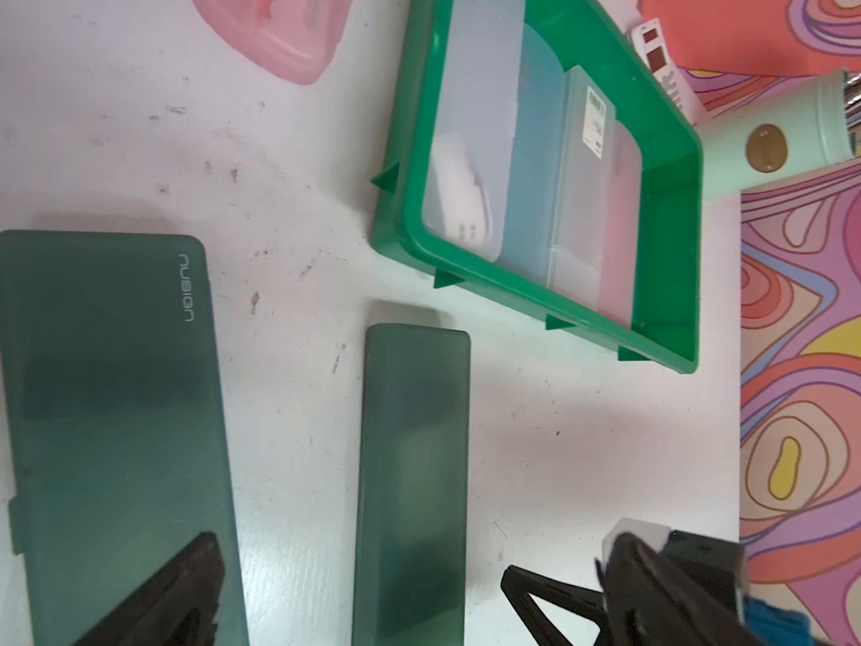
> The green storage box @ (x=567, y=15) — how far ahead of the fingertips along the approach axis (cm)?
32.9 cm
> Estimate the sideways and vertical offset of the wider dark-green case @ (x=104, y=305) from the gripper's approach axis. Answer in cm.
11.9 cm left, then 2.7 cm up
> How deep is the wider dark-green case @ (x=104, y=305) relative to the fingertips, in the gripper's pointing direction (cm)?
7.9 cm
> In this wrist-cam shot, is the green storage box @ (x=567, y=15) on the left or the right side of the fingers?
right
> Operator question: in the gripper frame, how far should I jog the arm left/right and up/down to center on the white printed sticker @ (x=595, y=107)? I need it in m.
0.170 m right, then 0.094 m up
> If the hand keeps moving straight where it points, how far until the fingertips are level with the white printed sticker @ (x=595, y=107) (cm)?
35.4 cm
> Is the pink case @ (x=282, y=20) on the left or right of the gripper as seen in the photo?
left
